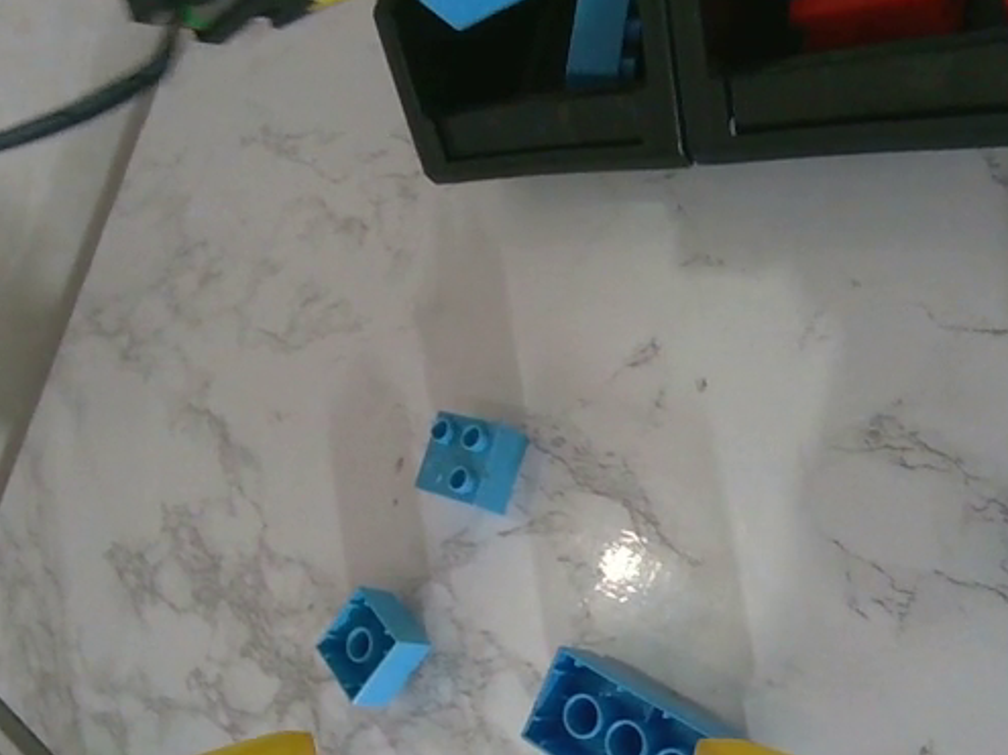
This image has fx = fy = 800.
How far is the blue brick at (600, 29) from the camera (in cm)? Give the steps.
Physical size ≈ 2.0 cm
Endpoints: (572, 25), (626, 33)
Size in the image = sqrt((626 - 572)^2 + (33 - 25)^2) = 55 px
Distance = focal length * physical size / size in the image = 800 * 2.0 / 55 = 29.1 cm
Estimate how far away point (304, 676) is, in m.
0.344
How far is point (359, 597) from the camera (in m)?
0.307
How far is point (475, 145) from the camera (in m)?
0.312
